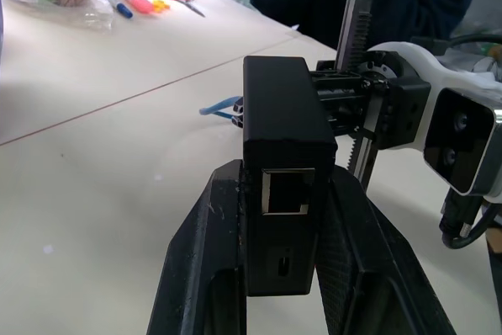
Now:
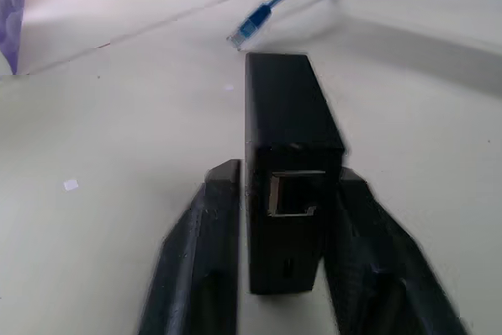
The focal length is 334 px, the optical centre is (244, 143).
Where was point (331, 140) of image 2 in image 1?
on the gripper
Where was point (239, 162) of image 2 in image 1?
on the gripper
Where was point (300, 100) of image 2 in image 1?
on the gripper
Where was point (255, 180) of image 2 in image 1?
on the gripper
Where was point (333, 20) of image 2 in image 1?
hidden
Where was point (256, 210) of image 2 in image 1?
on the gripper
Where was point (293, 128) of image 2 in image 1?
on the gripper
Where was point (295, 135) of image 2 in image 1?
on the gripper
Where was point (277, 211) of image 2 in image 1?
on the gripper
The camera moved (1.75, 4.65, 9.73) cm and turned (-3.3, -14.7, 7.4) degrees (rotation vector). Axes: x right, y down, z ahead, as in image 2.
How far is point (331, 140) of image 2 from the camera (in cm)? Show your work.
Same point in image 1: it moves with the camera, so can't triangulate
Depth by eye ≈ 7.1 cm
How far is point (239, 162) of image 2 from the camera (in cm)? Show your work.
Same point in image 1: it moves with the camera, so can't triangulate
Depth by eye ≈ 8.8 cm
